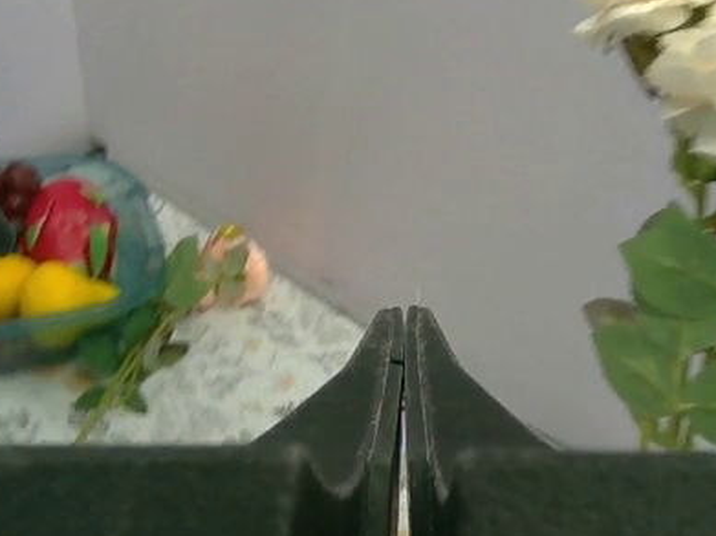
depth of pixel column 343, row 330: 77.1 cm.
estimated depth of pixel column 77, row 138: 97.3 cm.
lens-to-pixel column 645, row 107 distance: 51.3 cm.
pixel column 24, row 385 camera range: 66.3 cm.
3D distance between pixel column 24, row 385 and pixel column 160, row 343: 11.9 cm.
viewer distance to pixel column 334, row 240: 77.6 cm.
